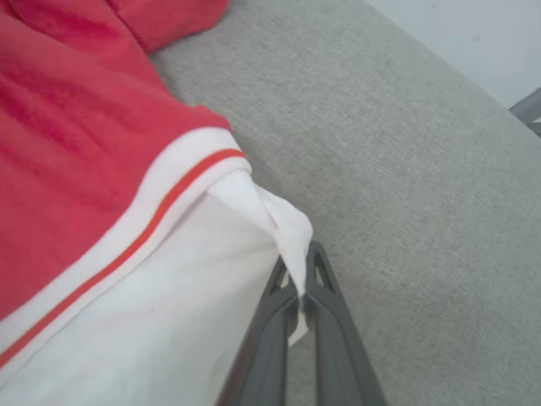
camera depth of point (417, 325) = 5.9 inches
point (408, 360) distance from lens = 5.7 inches
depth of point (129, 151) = 4.9 inches
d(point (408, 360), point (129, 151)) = 6.8 inches
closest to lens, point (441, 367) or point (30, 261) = point (30, 261)
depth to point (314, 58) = 7.5 inches
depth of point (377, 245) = 6.2 inches
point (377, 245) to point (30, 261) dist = 6.5 inches
